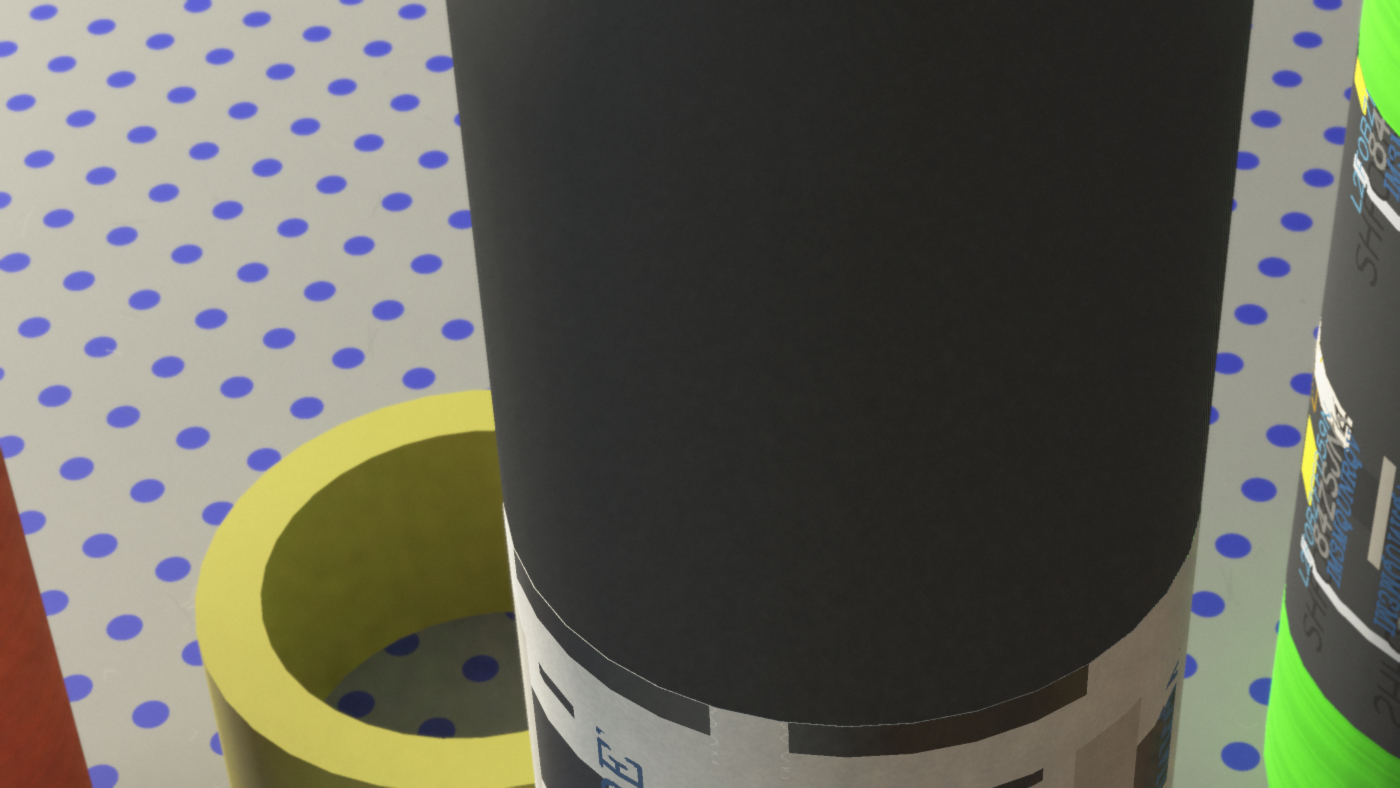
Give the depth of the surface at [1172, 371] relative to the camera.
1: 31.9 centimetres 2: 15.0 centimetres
1

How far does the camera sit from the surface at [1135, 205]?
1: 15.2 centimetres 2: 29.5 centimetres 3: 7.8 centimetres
2

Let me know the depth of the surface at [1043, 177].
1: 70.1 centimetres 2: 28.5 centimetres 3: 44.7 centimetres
2

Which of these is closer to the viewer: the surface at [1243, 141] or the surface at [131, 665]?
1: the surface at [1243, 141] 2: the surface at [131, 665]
2

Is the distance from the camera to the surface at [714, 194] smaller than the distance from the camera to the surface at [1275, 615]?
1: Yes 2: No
1

